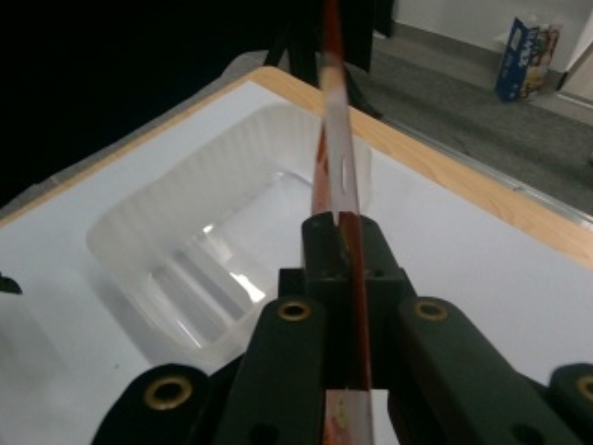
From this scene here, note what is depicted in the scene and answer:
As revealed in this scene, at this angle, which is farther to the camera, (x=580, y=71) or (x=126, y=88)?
(x=580, y=71)

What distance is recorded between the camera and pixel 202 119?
0.563 meters

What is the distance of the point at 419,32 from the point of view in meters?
1.727

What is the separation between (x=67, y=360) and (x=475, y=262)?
387 mm

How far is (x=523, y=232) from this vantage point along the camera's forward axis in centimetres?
39.5

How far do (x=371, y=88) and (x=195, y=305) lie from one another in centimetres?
145.5

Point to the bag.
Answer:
(336, 139)

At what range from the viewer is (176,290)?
0.396 metres

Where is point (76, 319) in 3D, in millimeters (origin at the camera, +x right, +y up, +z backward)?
(-212, -94, -389)

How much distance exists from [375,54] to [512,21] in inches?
21.72

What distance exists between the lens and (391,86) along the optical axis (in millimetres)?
1627

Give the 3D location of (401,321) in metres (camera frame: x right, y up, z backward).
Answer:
(0.018, -0.017, -0.069)

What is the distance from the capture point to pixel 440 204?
0.426 metres

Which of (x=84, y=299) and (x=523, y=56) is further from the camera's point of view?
(x=523, y=56)

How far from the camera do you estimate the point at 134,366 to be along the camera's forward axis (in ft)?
1.165

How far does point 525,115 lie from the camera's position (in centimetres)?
144.0

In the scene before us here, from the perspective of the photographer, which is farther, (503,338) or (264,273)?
(264,273)
